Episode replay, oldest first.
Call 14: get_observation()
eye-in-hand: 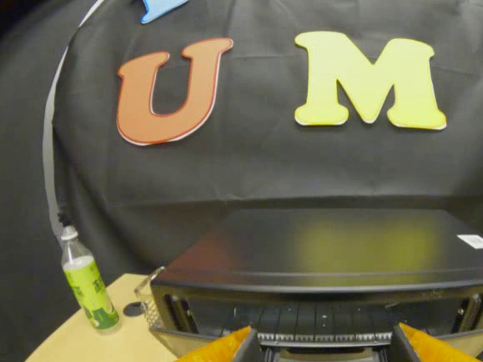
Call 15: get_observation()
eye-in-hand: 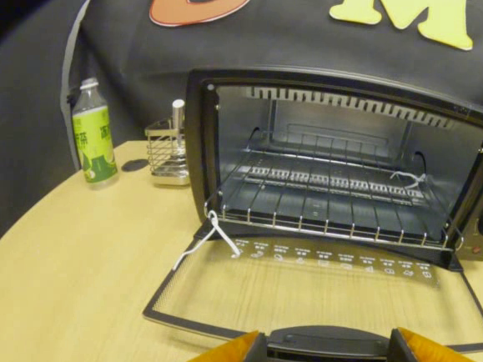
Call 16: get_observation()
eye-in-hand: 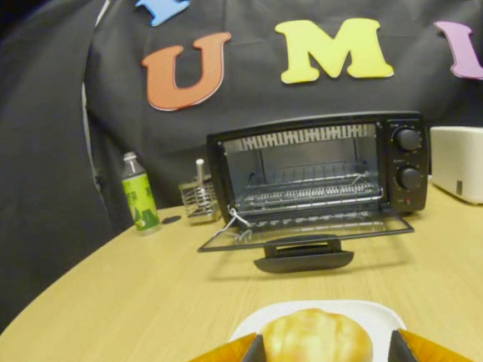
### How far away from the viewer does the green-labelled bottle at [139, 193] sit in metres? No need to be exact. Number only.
0.59

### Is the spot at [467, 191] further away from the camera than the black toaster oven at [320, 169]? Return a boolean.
false

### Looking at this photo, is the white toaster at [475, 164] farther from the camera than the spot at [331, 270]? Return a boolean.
true

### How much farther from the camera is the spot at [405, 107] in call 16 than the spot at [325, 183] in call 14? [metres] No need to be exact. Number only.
0.15

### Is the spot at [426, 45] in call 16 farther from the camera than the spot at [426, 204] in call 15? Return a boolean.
true

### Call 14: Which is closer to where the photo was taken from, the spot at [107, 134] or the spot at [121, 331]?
spot at [121, 331]

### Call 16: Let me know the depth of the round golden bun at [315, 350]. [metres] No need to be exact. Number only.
0.12

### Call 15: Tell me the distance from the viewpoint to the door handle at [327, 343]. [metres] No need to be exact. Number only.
0.12

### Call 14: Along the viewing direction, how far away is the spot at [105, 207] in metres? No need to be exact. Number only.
0.67

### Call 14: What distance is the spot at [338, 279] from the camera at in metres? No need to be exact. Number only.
0.16

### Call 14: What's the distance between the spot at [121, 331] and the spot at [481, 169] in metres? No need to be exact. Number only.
0.84

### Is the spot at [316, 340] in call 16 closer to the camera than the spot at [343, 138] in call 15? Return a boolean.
true

